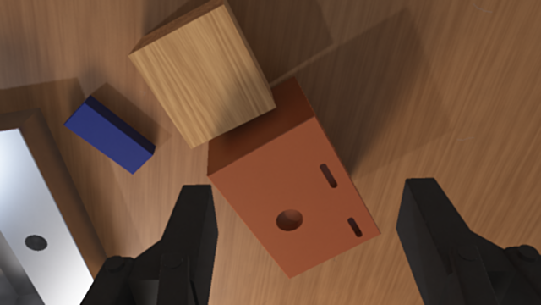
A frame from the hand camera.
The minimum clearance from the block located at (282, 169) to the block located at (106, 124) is 4.2 centimeters.
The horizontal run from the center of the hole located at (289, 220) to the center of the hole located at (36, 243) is 17.9 centimeters.
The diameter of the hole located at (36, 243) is 1.5 centimeters.
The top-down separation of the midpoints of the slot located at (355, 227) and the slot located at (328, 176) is 4.6 centimeters.
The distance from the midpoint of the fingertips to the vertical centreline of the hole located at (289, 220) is 7.7 centimeters.
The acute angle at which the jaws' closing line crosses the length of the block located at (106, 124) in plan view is 50°.
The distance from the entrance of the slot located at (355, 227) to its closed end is 0.6 centimeters.
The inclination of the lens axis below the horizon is 60°.
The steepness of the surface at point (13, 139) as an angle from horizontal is 0°.
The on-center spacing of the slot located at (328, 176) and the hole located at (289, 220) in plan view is 3.9 centimeters.
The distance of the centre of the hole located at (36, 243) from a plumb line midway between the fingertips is 19.9 centimeters.
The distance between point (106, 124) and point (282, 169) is 12.5 centimeters.
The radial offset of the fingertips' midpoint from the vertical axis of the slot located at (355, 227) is 10.1 centimeters.
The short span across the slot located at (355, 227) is 0.4 centimeters.
